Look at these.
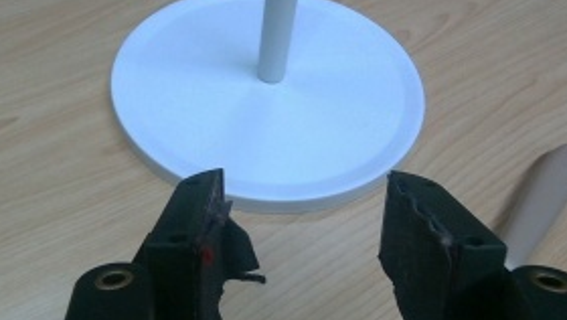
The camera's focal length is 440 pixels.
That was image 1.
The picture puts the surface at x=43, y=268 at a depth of twenty-one centimetres.
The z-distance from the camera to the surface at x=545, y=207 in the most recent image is twenty-six centimetres.
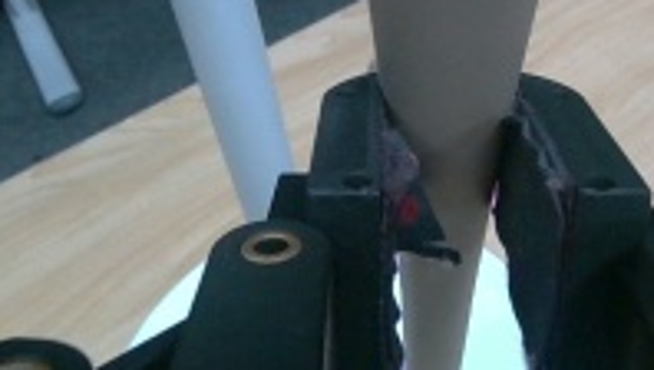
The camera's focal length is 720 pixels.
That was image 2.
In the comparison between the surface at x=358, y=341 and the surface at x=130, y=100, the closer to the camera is the surface at x=358, y=341.
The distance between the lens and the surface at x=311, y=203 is eight centimetres.
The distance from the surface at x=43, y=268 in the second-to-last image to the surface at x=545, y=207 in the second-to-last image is twenty-eight centimetres.
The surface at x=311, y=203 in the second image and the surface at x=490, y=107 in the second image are three centimetres apart.
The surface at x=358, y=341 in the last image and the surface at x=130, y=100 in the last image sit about one hundred thirty-five centimetres from each other.
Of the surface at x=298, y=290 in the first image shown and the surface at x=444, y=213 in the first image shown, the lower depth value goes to the surface at x=444, y=213 in the first image shown.
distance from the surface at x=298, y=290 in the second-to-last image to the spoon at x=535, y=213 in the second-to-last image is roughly fifteen centimetres
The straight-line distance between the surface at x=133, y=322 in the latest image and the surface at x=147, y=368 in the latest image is thirty-three centimetres.
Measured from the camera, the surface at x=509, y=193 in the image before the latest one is twenty-eight centimetres away.
